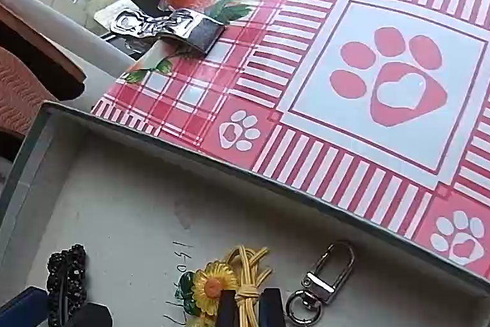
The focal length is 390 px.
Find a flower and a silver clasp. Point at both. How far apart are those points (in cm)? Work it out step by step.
Flower: pixel (215, 276), depth: about 13.6 cm
Silver clasp: pixel (190, 26), depth: about 18.7 cm
Gap in the image plane: about 11.9 cm
Depth gap = 18.7 - 13.6 = 5.1 cm
Straight-line distance = sqrt(gap in the image plane^2 + depth gap^2) = sqrt(11.9^2 + 5.1^2) = 12.9 cm
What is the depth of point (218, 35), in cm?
18.7
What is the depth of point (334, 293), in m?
0.125
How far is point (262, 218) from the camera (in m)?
0.142
